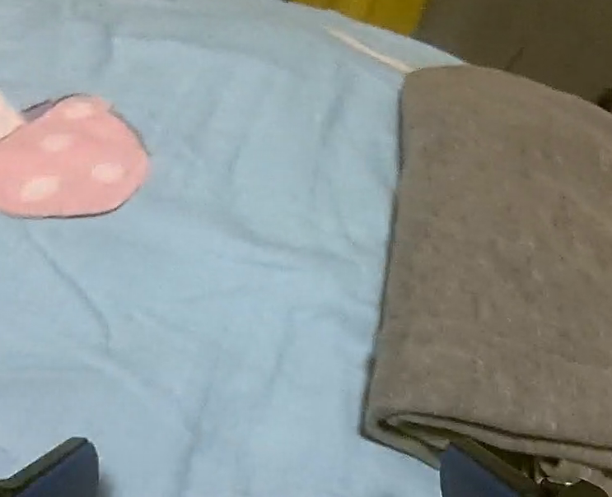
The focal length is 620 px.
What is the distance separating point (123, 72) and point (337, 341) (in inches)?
7.50

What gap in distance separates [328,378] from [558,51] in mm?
1097

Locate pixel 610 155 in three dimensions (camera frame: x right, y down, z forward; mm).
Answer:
(161, -52, 297)

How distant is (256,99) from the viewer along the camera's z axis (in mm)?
322

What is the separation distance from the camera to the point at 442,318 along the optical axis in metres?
0.212

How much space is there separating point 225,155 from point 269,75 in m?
0.078

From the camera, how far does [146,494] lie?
0.545 feet

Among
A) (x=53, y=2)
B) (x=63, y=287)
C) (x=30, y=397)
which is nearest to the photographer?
(x=30, y=397)

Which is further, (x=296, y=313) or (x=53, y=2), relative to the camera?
(x=53, y=2)

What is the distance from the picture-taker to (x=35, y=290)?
204 mm

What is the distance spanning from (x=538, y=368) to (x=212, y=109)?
0.200 metres

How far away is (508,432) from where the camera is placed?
7.53 inches

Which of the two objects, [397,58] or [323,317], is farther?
[397,58]

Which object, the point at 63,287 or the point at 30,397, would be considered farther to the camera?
the point at 63,287

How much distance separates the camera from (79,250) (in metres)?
0.222

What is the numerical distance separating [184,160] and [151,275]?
0.233ft

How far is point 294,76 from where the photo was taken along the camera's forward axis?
13.61 inches

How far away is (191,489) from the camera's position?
6.78 inches

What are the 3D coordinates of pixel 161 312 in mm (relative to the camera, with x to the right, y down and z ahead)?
(-51, 22, 213)

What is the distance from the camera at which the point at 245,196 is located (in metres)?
0.270

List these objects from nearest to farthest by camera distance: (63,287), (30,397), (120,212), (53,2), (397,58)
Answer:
(30,397), (63,287), (120,212), (53,2), (397,58)

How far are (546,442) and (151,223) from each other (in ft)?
0.557

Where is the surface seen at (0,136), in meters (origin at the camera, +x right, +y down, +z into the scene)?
(-0.139, -0.054, 0.256)
